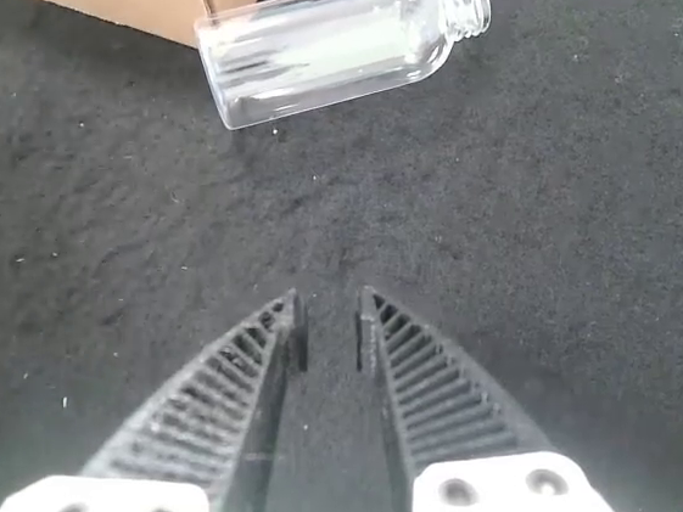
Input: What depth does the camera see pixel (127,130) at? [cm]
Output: 22.8 cm
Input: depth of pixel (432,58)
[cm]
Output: 21.4 cm
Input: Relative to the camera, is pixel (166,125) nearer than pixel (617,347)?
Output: No
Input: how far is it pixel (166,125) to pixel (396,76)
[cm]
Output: 9.6 cm
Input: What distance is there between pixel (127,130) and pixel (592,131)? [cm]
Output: 19.0 cm
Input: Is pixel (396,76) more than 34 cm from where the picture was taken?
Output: No
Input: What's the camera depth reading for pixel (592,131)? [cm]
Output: 21.9 cm
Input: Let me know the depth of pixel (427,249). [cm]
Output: 20.5 cm
